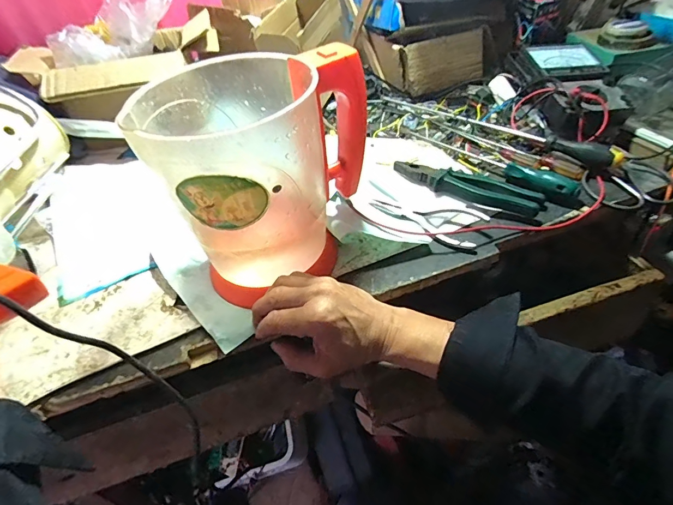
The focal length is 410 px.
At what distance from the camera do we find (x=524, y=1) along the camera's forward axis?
673 mm

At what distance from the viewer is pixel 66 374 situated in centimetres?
42.8

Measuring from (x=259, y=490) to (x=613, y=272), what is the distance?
80.5 centimetres

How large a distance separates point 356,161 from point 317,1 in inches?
15.63

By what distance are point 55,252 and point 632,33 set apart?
91.7cm

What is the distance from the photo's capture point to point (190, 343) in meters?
0.437

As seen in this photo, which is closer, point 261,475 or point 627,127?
point 627,127

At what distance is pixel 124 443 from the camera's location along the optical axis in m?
0.486

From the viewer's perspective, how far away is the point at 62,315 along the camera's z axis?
0.485m

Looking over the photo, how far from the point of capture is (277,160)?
344mm

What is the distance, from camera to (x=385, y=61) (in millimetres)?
747

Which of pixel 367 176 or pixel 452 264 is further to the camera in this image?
pixel 367 176

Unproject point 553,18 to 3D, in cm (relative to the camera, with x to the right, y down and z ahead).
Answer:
(35.6, -38.4, 67.6)

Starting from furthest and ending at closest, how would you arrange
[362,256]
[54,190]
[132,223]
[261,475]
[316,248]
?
1. [261,475]
2. [54,190]
3. [132,223]
4. [362,256]
5. [316,248]

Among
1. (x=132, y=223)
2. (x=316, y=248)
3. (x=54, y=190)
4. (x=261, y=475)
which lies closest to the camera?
(x=316, y=248)

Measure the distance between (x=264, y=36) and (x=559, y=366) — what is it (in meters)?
0.608

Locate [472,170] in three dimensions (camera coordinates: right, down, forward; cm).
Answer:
(19.6, -11.8, 59.5)

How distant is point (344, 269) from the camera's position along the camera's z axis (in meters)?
0.489

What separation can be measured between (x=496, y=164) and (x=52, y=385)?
60.6 centimetres

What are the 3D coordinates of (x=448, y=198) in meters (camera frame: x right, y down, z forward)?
(0.147, -0.071, 0.540)

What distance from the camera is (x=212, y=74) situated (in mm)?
427

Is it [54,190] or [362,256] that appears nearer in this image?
[362,256]

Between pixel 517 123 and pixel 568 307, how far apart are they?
0.310 meters
